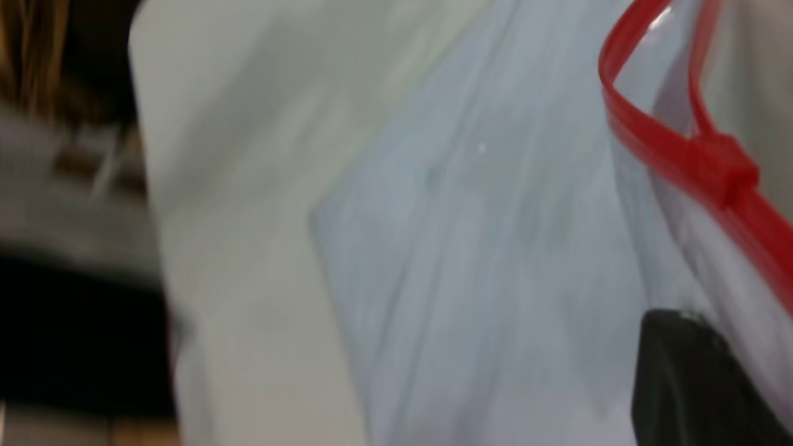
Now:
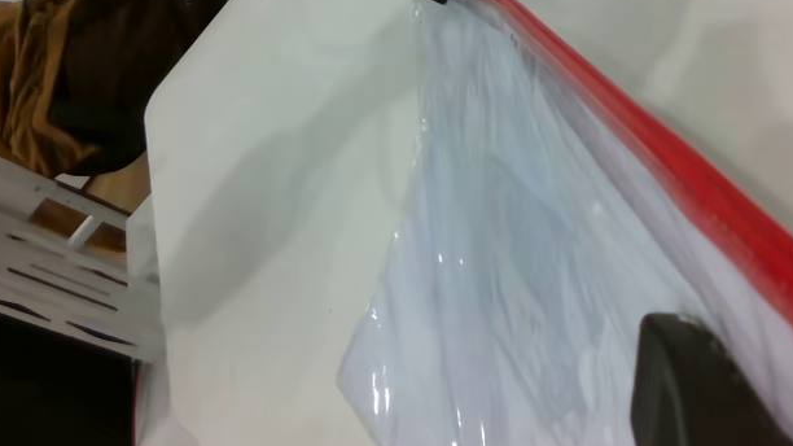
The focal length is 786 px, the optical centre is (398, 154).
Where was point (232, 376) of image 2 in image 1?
[219, 262]
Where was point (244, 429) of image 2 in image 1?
[232, 310]
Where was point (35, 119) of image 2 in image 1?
[49, 76]
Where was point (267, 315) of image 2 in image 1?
[248, 197]
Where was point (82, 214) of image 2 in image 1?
[103, 161]
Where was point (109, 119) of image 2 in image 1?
[123, 68]
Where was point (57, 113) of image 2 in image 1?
[71, 66]
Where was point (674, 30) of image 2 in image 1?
out of view
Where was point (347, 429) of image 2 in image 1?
[327, 290]
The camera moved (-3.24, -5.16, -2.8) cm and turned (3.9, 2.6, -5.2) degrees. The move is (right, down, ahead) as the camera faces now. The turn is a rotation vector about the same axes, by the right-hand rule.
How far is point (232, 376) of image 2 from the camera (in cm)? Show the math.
In image 1: (219, 262)
Lens distortion: small
Corrected for the turn = (219, 262) rotated by (-3.9, -2.6, 5.2) degrees = (167, 300)
Parallax in y = 300 - 376 = -76 px
Pixels from centre = 300 - 154 = 146 px
Depth = (focal length * move down - pixels from centre * move ahead) / parallax = (786 * (-5.16) - 146 * (-2.8)) / (-76) = (-4055.76 - (-408.8)) / (-76) = -3646.96 / (-76) = 48.0 cm
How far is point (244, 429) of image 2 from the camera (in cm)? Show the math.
In image 1: (232, 310)
Lens distortion: small
Corrected for the turn = (232, 310) rotated by (-3.9, -2.6, 5.2) degrees = (175, 351)
Parallax in y = 351 - 429 = -78 px
Pixels from centre = 351 - 154 = 197 px
Depth = (focal length * move down - pixels from centre * move ahead) / parallax = (786 * (-5.16) - 197 * (-2.8)) / (-78) = (-4055.76 - (-551.6)) / (-78) = -3504.16 / (-78) = 44.9 cm
